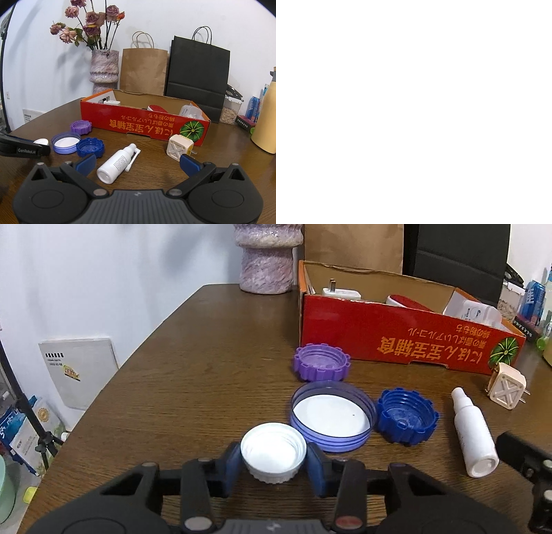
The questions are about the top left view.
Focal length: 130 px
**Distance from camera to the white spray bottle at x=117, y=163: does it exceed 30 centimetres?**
No.

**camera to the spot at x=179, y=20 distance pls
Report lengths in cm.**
Roughly 43.7 centimetres.

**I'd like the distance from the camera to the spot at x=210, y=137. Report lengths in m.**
The depth is 0.345 metres.

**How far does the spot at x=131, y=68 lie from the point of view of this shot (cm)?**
Roughly 52.4 centimetres from the viewpoint.

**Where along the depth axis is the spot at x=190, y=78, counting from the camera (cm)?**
Somewhere near 44.8 centimetres.

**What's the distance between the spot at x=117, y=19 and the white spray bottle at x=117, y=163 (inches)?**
It comes to 16.3 inches.

